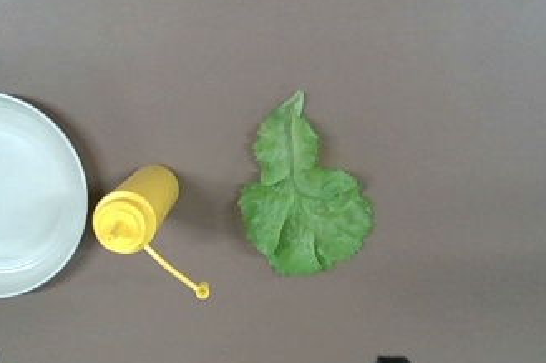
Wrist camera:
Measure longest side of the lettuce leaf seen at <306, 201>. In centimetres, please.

~14.1 centimetres

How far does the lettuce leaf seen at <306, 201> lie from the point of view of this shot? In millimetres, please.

~590 millimetres

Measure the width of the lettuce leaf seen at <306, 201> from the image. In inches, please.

~3.9 inches

